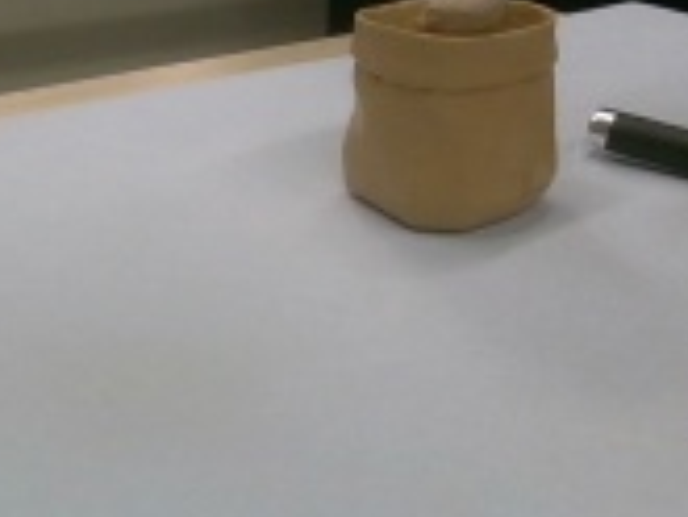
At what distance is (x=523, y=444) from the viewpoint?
0.25 meters

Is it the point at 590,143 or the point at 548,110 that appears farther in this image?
the point at 590,143

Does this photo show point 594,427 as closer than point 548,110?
Yes

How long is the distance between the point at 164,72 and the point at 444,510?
0.43 metres

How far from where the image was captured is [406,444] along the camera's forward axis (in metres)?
0.25

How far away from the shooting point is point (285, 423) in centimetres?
25.1

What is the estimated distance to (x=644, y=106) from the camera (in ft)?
1.66

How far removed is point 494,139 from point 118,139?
18.1 centimetres

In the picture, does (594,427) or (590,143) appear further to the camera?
(590,143)

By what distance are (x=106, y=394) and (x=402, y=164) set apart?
0.485 ft

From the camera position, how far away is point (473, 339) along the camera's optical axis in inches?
11.61

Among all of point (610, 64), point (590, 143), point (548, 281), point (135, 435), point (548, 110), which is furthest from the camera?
point (610, 64)

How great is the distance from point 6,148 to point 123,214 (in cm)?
9.3

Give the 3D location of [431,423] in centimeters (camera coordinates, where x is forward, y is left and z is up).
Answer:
(25.7, -2.3, -4.5)

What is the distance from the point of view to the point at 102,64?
158.7 cm

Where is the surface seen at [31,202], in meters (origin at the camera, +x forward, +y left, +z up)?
(0.360, 0.130, 0.023)

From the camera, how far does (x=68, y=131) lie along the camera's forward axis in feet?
1.41

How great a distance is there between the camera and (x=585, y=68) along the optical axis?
562 mm

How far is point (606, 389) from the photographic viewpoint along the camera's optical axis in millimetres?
277

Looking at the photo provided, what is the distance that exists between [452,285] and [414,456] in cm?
9.2

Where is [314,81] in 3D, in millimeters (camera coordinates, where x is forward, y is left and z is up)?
(522, 18, 102)

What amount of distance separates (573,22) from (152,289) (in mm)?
447

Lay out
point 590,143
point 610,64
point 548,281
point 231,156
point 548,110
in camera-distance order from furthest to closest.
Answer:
point 610,64 → point 590,143 → point 231,156 → point 548,110 → point 548,281
